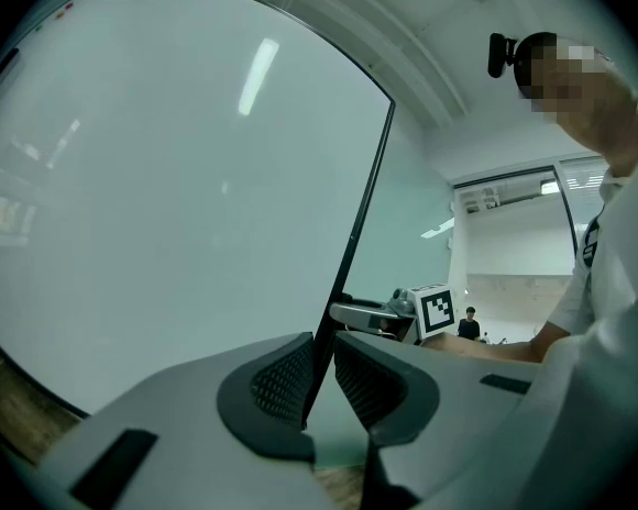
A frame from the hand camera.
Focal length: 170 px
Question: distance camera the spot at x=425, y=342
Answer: Maybe 8.0 in.

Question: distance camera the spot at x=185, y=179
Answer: Maybe 5.2 in.

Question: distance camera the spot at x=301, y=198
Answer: Maybe 8.0 in.

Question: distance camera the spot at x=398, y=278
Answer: Maybe 31.9 in.

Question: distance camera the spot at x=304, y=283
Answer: Maybe 8.1 in.

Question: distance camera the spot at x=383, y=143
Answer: Maybe 11.7 in.

